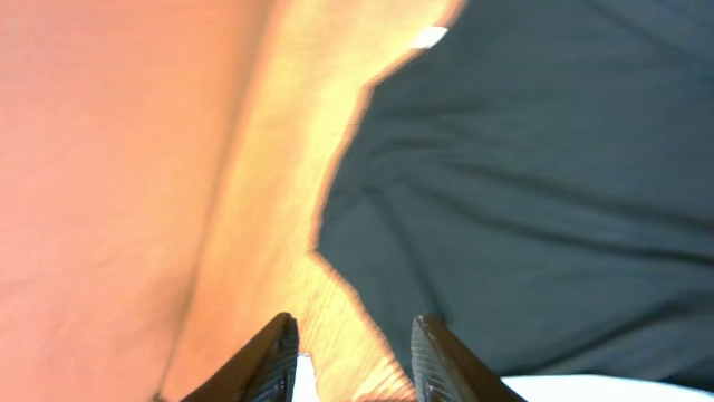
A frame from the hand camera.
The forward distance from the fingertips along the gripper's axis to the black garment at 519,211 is 20.5 cm.
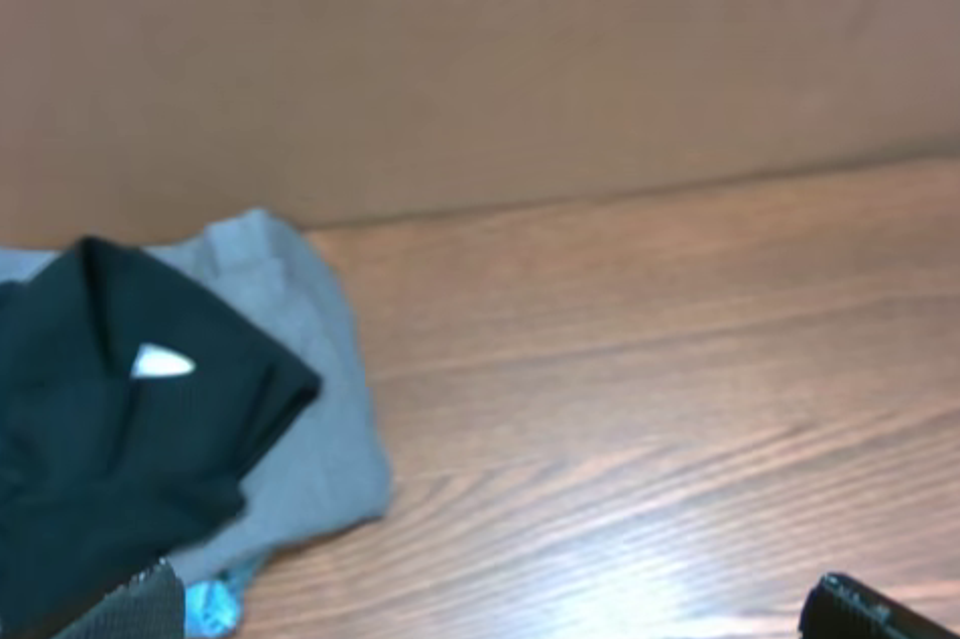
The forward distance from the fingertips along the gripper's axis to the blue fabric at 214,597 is 20.9 cm.
